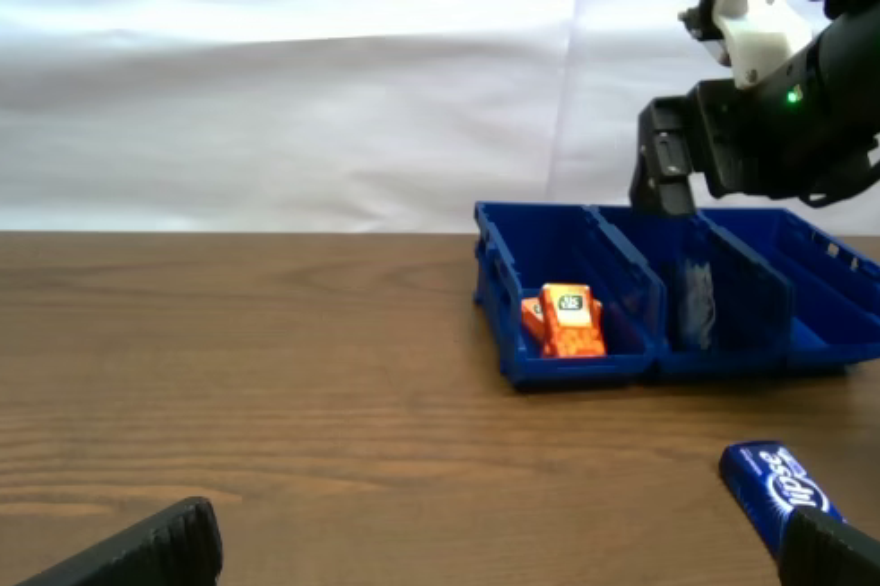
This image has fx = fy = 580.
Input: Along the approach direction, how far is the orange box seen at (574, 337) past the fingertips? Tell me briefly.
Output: 28.8 cm in the pointing direction.
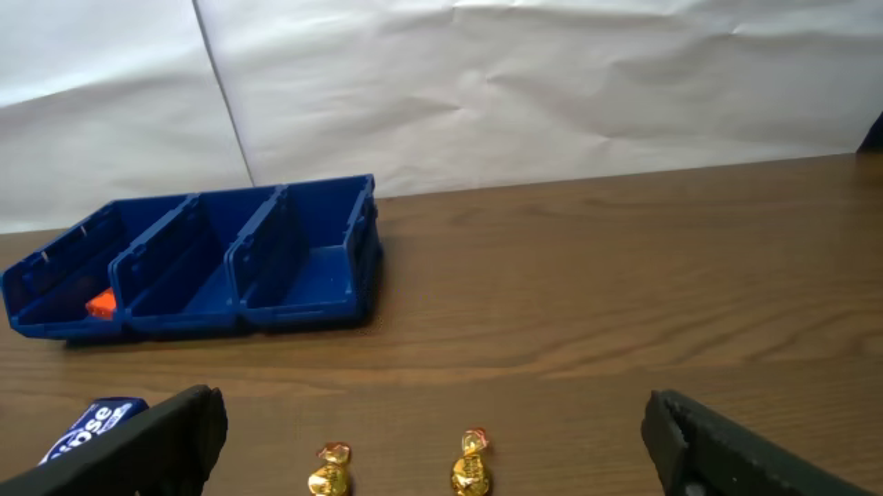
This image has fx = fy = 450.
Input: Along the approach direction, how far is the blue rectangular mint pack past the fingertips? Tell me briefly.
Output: 14.0 cm in the pointing direction.
